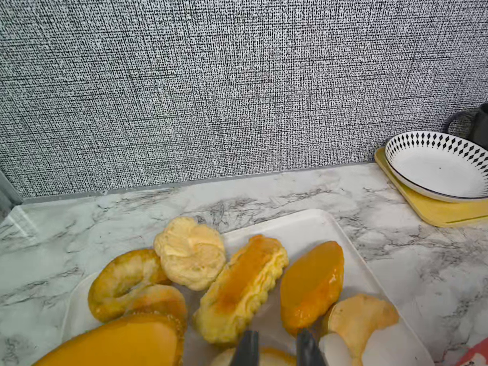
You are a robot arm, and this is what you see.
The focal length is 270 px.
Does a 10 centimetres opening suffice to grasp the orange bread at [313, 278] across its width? Yes.
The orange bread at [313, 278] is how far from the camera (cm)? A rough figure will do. 29 centimetres or so.
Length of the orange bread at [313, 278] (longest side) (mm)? I'd say 96 millimetres.
